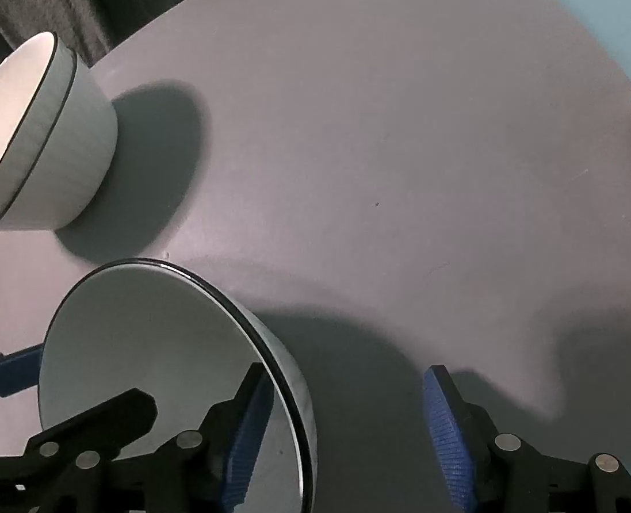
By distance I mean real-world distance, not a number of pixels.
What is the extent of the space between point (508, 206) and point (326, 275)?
0.093 m

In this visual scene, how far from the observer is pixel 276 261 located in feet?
0.554

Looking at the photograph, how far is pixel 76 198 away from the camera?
6.64 inches

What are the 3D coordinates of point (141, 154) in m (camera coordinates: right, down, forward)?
(-0.111, -0.067, 0.201)

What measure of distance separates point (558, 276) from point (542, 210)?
1.29 inches

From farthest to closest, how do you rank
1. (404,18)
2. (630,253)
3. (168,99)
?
(168,99)
(404,18)
(630,253)

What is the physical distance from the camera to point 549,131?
0.489ft

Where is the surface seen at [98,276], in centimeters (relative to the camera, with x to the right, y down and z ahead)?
(-8.5, 0.6, 11.9)

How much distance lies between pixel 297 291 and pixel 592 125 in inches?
7.33

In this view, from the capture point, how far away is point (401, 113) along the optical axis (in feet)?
0.553

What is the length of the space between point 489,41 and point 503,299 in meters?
0.154

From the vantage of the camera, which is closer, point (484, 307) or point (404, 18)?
point (484, 307)

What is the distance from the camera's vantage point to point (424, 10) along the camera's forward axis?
17.9cm

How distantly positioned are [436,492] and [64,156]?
0.811 feet

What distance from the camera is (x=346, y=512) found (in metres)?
0.137

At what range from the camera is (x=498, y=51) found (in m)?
0.163

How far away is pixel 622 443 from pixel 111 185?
0.335 meters

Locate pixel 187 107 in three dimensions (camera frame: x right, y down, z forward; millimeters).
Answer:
(-82, -94, 199)

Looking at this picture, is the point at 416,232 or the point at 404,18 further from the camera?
the point at 404,18

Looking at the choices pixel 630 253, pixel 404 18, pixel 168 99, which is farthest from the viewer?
pixel 168 99

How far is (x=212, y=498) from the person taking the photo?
61 mm

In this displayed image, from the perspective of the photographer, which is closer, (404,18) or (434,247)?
(434,247)

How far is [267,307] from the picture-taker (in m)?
0.165
